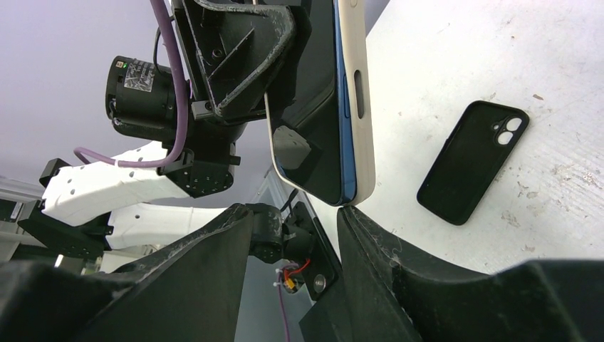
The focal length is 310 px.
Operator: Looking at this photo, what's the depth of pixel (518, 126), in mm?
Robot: 345 millimeters.
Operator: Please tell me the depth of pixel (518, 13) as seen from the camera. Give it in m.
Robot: 0.389 meters.
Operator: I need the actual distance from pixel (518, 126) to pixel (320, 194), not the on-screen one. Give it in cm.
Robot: 31.0 centimeters.
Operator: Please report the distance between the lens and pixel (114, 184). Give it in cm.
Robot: 35.2 centimeters.
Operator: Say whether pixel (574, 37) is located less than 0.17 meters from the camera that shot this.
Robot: No.
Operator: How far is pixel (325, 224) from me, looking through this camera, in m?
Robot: 0.576 meters.
